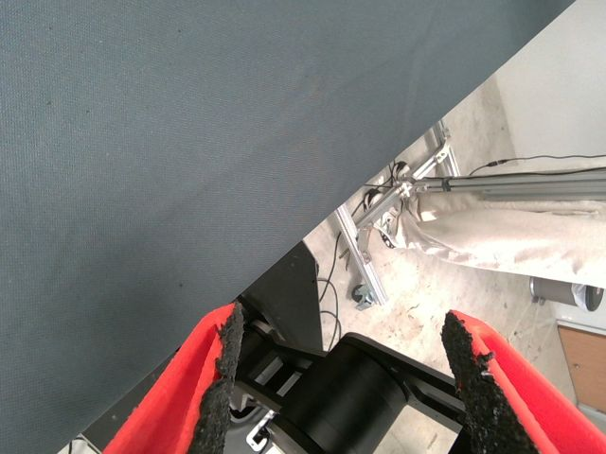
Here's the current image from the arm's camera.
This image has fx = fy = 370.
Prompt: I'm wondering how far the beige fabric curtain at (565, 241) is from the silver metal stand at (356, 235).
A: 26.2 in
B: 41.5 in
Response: A

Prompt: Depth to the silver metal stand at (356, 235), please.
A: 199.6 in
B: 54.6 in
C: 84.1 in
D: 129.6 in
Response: B

